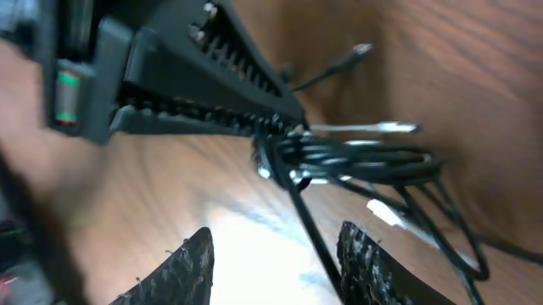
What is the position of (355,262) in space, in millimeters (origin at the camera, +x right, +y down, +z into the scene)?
(24, 31, 76)

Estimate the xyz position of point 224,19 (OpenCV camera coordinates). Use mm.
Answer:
(-19, -57, 117)

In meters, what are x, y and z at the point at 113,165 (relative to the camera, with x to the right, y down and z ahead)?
(-0.182, 0.017, 0.320)

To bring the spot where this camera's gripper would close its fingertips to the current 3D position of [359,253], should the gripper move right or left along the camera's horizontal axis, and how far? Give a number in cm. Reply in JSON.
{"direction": "right", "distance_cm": 2.4}

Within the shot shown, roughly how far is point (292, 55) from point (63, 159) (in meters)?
0.32

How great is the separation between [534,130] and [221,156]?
0.24 m

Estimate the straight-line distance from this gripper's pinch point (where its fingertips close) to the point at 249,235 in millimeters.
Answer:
155

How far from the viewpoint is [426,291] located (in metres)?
0.06

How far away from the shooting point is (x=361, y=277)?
2.85 inches

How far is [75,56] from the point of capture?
0.283ft

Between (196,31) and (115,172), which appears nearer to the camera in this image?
(196,31)

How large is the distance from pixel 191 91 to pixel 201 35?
2.6 cm

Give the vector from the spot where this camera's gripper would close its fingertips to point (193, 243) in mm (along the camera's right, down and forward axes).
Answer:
(-21, -8, -16)

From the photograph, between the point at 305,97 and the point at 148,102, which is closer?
the point at 148,102

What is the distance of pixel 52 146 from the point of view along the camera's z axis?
14.42 inches

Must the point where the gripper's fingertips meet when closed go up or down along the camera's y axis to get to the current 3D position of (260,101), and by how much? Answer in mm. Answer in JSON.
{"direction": "up", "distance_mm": 56}

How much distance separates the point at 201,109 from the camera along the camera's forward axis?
0.11 meters

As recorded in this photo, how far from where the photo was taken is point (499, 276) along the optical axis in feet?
0.58

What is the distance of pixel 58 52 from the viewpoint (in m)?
0.08

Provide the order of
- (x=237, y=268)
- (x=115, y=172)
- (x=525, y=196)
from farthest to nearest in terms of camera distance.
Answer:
(x=115, y=172) > (x=237, y=268) > (x=525, y=196)

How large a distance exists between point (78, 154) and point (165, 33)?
13.25 inches

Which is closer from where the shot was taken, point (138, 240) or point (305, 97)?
point (305, 97)

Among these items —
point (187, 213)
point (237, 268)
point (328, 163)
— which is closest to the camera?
point (328, 163)

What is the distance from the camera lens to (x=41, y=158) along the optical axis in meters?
0.37

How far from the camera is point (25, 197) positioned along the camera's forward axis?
357 millimetres

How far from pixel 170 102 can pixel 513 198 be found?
22.3 centimetres

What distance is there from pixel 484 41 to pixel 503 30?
0.01 metres
